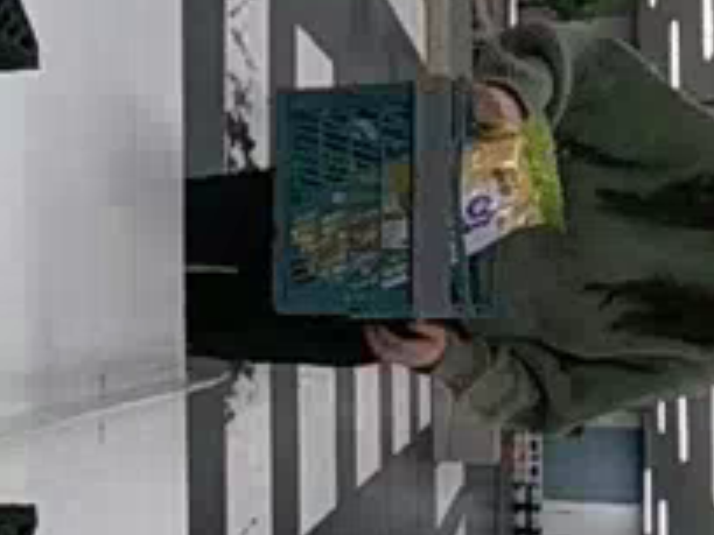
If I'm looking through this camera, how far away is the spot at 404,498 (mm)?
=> approximately 5435 mm
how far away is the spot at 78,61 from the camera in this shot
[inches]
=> approximately 23 in
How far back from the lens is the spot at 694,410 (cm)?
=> approximately 948 cm
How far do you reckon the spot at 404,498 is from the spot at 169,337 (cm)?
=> approximately 500 cm
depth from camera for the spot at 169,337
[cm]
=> approximately 72 cm
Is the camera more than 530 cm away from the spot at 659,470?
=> yep
